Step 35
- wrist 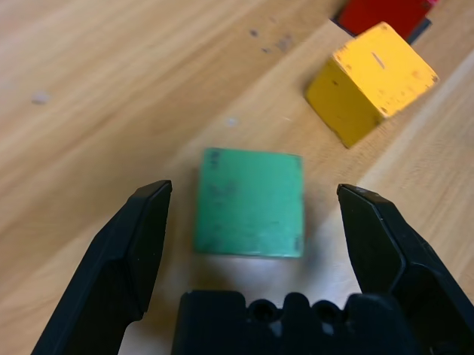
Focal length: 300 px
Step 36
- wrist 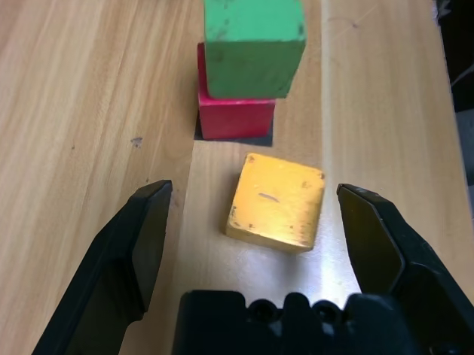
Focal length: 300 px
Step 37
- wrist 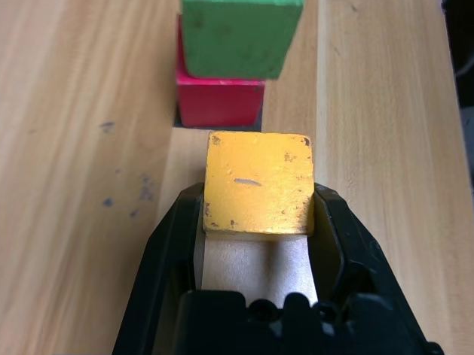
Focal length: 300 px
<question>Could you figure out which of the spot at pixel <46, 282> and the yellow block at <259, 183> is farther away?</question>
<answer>the spot at pixel <46, 282></answer>
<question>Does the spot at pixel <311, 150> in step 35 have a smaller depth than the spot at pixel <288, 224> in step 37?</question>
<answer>no</answer>
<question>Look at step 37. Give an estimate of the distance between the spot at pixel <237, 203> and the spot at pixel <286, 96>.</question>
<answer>9.5cm</answer>
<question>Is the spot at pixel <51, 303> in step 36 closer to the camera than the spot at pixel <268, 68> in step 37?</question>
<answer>no</answer>
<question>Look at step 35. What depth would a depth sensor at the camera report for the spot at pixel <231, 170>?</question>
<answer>11.0cm</answer>
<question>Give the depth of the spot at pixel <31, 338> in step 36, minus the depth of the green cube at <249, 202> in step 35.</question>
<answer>3.8cm</answer>
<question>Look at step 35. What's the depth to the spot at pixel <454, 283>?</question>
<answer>7.0cm</answer>
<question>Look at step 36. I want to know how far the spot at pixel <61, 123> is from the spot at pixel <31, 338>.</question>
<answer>12.1cm</answer>
